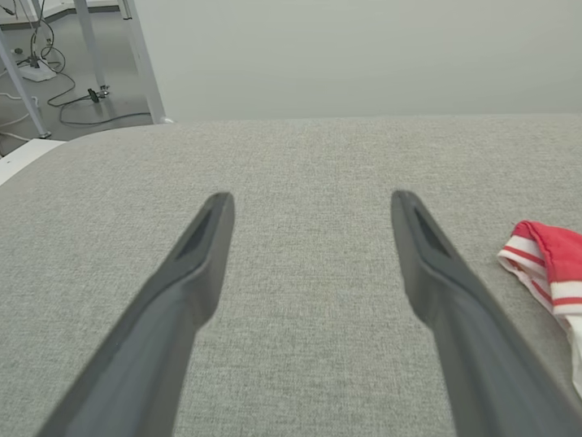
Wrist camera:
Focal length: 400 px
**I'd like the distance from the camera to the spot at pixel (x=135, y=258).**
About 0.277m.

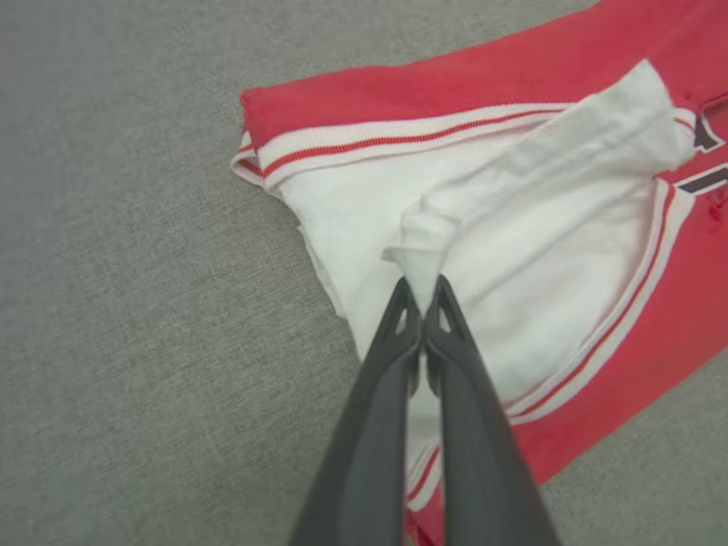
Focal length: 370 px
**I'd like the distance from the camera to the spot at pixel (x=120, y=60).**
About 0.195m.

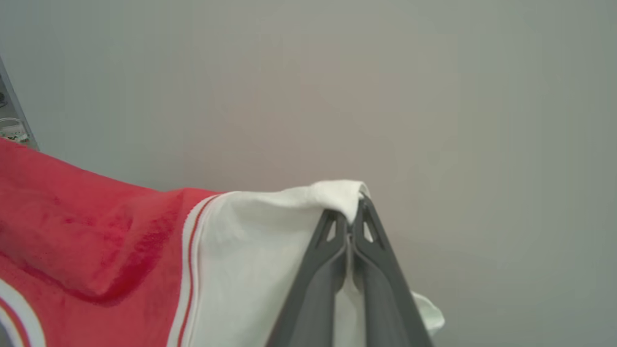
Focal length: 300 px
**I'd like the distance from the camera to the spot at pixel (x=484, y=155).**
About 0.300m.

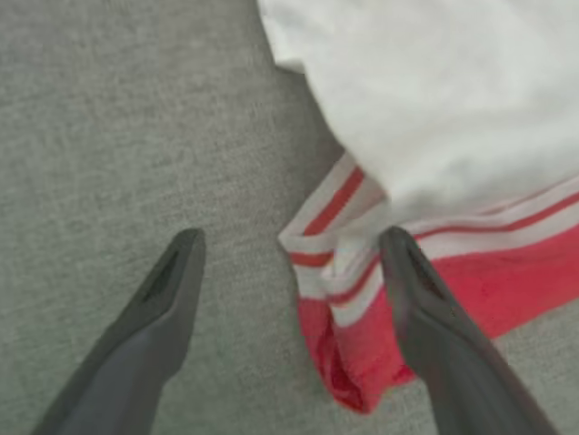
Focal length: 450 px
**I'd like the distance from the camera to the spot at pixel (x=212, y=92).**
About 0.119m.

